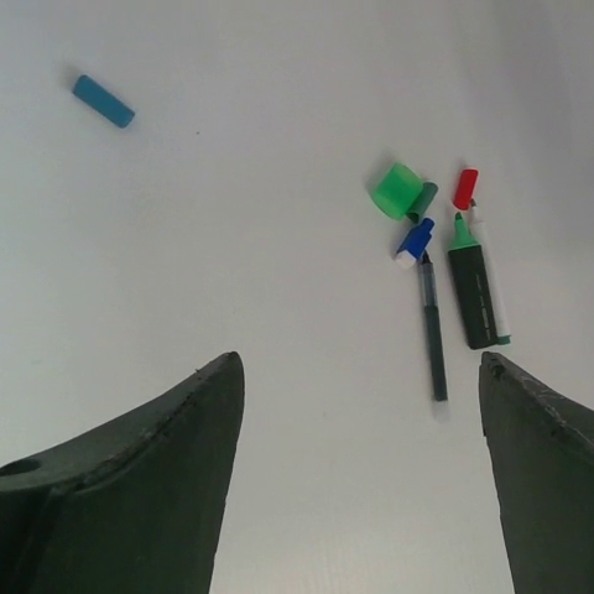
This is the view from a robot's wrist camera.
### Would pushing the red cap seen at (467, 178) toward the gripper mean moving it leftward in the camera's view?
yes

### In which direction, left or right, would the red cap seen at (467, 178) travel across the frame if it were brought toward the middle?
left

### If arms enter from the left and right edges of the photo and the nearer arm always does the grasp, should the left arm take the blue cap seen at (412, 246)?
no

